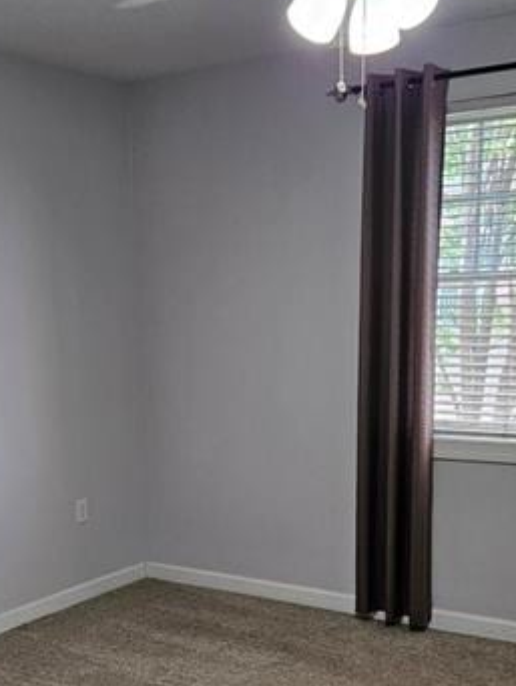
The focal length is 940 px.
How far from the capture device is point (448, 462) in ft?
12.9

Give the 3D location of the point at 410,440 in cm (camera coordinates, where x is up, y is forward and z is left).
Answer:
(-41, 392, -63)

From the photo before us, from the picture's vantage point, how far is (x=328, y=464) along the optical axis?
4.23 metres

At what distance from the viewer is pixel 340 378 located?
13.8ft

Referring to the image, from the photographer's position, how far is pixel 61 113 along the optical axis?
436 centimetres

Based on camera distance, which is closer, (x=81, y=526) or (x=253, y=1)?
(x=253, y=1)

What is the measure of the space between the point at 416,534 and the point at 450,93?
177 cm

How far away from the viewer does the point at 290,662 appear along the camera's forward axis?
359cm

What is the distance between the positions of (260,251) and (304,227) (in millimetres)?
247

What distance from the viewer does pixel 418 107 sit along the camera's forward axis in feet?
12.8

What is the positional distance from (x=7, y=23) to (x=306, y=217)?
1.44m

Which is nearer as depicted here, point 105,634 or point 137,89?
point 105,634

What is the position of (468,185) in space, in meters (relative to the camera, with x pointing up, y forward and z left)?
(0.61, 3.92, -0.84)

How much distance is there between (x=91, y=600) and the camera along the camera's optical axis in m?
4.40

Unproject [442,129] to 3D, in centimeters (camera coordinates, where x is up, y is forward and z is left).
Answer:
(82, 389, -72)

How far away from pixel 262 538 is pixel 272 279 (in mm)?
1216

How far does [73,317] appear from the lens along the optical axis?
14.5 ft

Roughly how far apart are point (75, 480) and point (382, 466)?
57.6 inches

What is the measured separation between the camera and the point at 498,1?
11.8ft

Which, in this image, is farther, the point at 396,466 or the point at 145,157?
the point at 145,157

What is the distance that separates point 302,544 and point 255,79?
210 centimetres
